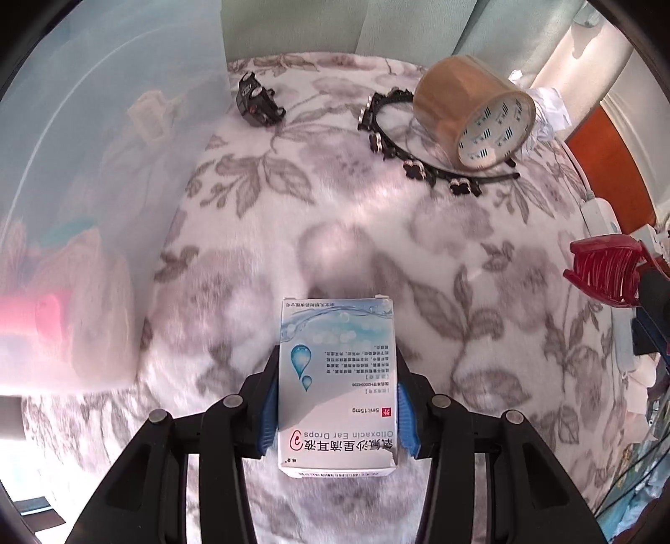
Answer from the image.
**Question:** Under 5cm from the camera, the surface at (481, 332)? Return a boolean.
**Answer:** false

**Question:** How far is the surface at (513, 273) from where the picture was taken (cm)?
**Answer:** 13.8

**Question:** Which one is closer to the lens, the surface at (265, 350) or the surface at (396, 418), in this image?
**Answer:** surface at (396, 418)

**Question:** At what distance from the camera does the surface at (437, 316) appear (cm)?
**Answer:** 12.7

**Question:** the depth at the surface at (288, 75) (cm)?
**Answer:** 19.8

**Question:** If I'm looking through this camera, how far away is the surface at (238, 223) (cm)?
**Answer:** 13.9

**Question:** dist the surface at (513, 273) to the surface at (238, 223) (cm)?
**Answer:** 17.4

